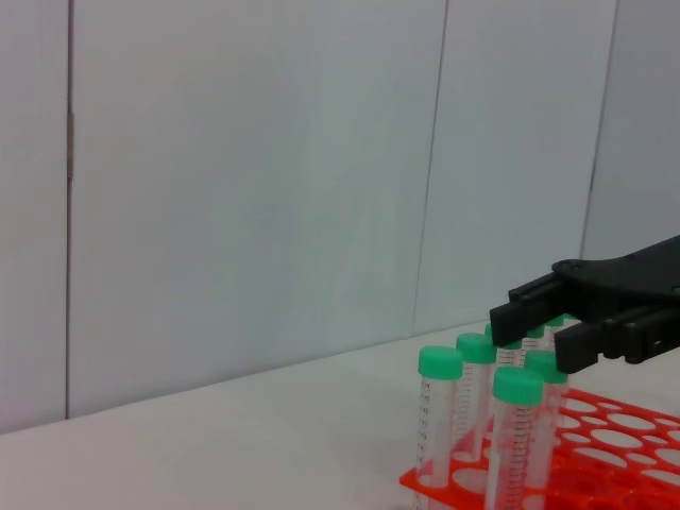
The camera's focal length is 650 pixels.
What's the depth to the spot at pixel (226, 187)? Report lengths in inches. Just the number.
20.7
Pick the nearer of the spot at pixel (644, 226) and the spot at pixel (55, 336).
spot at pixel (55, 336)
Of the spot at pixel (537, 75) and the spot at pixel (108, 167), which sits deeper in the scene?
spot at pixel (537, 75)
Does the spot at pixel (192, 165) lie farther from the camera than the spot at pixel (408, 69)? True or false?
false
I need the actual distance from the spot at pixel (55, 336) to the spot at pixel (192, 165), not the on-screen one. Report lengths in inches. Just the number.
6.3
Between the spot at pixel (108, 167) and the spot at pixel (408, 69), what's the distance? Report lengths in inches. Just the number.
12.6
